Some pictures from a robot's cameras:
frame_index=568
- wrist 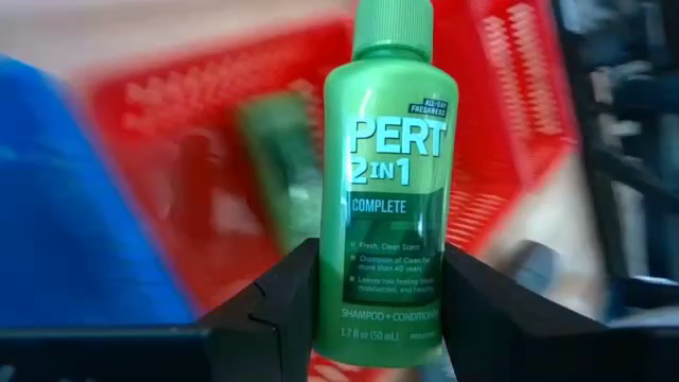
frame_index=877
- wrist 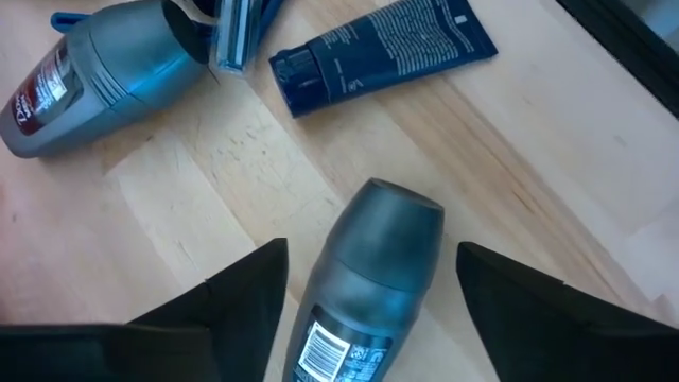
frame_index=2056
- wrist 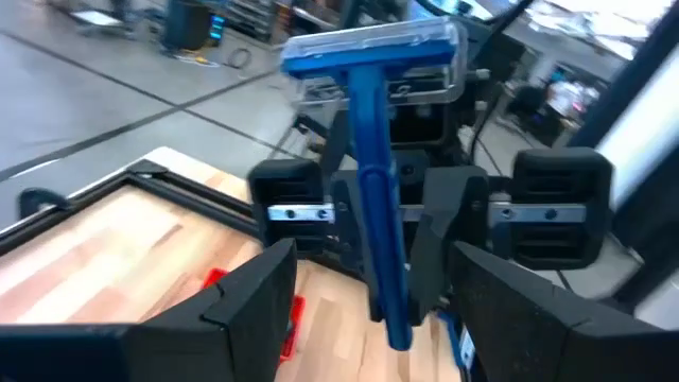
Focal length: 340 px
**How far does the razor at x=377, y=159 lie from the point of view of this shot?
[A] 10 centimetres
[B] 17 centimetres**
[A] 10 centimetres

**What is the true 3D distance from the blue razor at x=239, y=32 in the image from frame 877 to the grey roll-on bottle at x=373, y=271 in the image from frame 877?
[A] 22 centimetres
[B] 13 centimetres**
[B] 13 centimetres

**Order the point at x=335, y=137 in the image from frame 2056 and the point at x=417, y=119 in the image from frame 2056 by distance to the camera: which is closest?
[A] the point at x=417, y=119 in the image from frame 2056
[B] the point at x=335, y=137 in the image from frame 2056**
[A] the point at x=417, y=119 in the image from frame 2056

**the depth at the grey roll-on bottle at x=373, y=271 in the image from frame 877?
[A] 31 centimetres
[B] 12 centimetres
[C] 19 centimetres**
[B] 12 centimetres

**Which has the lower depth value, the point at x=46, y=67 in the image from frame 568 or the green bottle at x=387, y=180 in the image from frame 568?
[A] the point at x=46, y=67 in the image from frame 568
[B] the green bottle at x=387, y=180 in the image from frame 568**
[B] the green bottle at x=387, y=180 in the image from frame 568

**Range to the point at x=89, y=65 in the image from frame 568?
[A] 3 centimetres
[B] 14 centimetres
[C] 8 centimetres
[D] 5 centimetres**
[B] 14 centimetres

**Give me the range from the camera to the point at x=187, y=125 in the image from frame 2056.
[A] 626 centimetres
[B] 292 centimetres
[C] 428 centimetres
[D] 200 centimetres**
[B] 292 centimetres

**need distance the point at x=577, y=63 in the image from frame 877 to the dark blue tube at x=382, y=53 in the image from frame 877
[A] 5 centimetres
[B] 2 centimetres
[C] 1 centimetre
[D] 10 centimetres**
[D] 10 centimetres

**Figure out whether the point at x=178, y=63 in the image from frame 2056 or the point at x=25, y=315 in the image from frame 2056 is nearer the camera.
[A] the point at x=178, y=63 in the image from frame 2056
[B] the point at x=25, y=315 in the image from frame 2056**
[B] the point at x=25, y=315 in the image from frame 2056

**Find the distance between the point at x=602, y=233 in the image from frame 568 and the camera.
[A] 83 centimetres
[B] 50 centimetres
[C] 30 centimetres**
[B] 50 centimetres

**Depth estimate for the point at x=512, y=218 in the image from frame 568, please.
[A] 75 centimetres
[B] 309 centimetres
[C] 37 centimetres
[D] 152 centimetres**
[C] 37 centimetres

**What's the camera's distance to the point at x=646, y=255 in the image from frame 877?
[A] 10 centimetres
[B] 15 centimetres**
[B] 15 centimetres

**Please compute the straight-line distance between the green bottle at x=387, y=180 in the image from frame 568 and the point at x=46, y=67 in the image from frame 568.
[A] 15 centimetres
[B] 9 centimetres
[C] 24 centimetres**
[A] 15 centimetres

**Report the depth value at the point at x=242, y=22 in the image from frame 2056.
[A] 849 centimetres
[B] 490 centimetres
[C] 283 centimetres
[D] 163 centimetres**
[B] 490 centimetres

